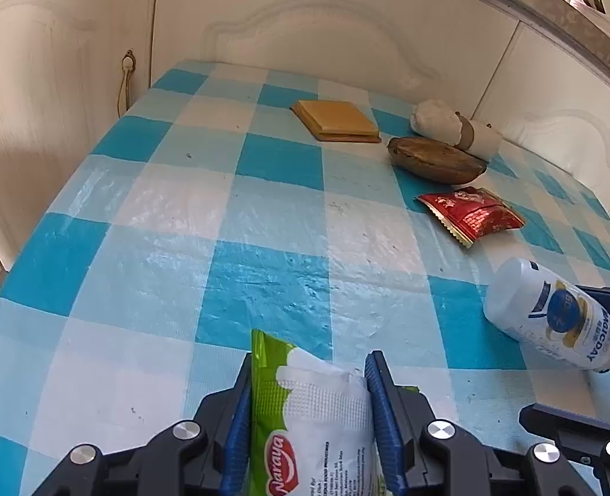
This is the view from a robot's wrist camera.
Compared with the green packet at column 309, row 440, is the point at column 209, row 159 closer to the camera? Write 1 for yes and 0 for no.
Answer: 0
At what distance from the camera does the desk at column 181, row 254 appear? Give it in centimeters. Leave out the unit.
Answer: 15.9
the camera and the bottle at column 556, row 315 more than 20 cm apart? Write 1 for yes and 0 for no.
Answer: 0
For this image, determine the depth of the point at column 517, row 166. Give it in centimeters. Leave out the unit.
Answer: 36.6
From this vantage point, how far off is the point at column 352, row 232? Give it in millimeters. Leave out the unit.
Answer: 198
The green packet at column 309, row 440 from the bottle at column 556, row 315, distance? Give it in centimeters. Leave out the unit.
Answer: 13.6
